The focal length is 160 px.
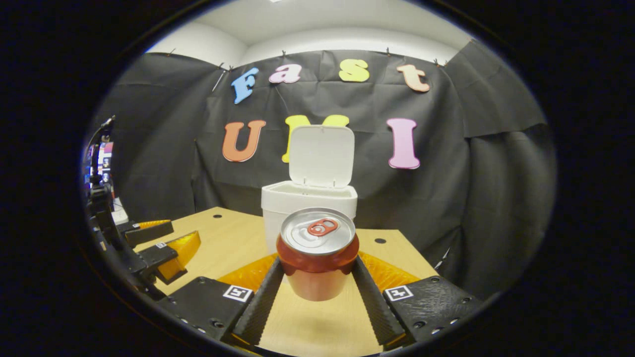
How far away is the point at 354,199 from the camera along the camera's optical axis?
0.952 feet

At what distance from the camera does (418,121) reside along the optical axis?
65.6cm

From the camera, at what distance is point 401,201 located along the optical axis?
738 millimetres

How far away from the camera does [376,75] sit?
0.706m

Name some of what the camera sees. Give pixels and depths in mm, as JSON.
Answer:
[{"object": "open bin", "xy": [308, 202], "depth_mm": 288}, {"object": "red pop can", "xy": [317, 258], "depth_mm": 98}]

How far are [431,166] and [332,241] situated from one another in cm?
81.9

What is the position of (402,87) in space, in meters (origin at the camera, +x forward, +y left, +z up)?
(0.667, -0.483, 0.641)

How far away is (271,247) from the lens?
0.321m

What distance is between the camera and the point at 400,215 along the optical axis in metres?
0.748

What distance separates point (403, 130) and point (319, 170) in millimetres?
546

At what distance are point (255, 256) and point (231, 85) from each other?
133.8 centimetres

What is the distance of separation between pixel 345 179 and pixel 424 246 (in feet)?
2.419

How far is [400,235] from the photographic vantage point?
690 mm

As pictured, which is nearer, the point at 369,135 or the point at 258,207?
the point at 369,135

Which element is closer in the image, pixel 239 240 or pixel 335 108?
pixel 239 240

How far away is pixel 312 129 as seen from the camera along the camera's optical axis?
0.442 metres

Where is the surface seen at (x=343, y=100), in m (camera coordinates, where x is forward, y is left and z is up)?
(0.770, -0.131, 0.528)
